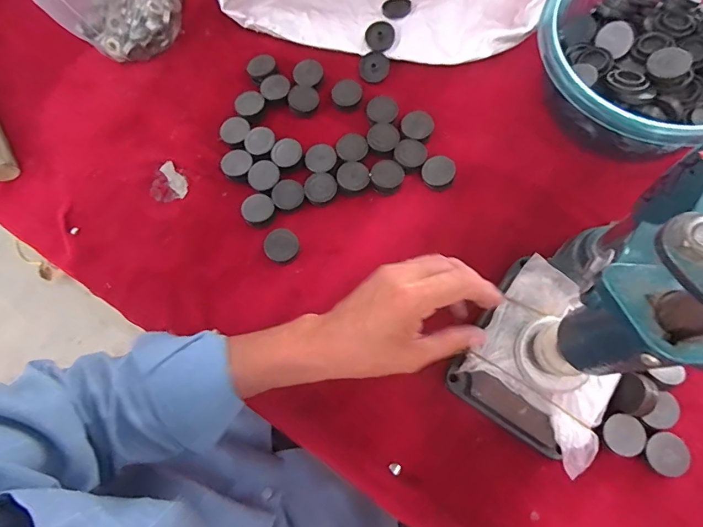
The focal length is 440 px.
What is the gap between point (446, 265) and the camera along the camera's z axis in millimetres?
325

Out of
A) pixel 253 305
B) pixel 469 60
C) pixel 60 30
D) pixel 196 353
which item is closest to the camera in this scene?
pixel 196 353

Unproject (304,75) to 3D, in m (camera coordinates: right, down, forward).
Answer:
(-0.052, -0.209, 0.485)

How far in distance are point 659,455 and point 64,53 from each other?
747 millimetres

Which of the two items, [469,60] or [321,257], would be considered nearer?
[321,257]

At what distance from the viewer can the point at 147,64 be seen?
52.6 cm

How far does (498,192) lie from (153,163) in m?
0.371

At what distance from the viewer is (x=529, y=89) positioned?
1.474ft

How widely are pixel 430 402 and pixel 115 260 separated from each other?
13.52 inches

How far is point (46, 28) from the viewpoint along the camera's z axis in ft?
1.790

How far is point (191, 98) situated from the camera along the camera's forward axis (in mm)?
500

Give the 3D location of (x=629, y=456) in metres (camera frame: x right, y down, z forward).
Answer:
(0.227, 0.157, 0.356)

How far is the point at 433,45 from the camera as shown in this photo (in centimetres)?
48.3

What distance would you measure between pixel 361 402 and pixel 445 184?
0.225m

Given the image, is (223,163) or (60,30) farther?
(60,30)

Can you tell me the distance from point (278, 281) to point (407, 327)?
168 millimetres

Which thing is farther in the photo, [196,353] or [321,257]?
[321,257]

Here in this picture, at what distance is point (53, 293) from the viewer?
123.3cm

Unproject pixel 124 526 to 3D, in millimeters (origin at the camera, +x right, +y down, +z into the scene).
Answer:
(-142, 165, 273)

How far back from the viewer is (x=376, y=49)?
48.5cm

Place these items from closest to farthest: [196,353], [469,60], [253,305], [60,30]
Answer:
[196,353], [253,305], [469,60], [60,30]

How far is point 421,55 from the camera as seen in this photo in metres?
0.484

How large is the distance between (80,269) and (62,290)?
0.952m
